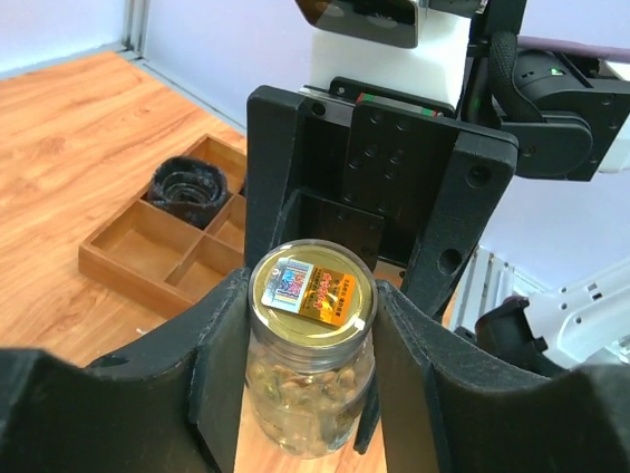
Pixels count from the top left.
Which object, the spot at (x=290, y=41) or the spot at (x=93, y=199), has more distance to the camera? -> the spot at (x=290, y=41)
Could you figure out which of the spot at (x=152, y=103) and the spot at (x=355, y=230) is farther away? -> the spot at (x=152, y=103)
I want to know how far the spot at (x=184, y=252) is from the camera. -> 50.4 cm
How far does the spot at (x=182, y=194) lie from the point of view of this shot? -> 50.1 cm
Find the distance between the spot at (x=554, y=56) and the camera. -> 24.6 cm
